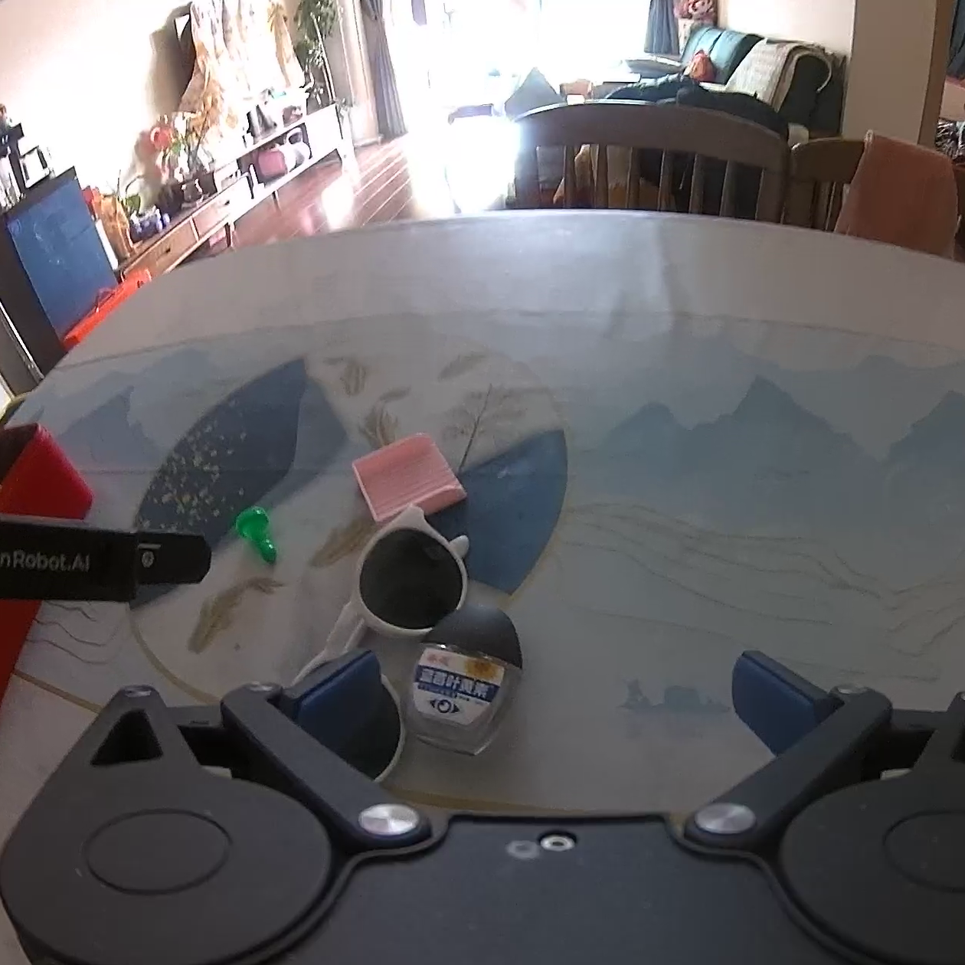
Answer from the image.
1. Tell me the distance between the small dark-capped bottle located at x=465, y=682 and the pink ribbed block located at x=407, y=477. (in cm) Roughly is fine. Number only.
11
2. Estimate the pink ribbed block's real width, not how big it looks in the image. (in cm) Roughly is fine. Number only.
4
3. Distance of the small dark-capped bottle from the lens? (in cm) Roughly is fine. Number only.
18
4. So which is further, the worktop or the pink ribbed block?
worktop
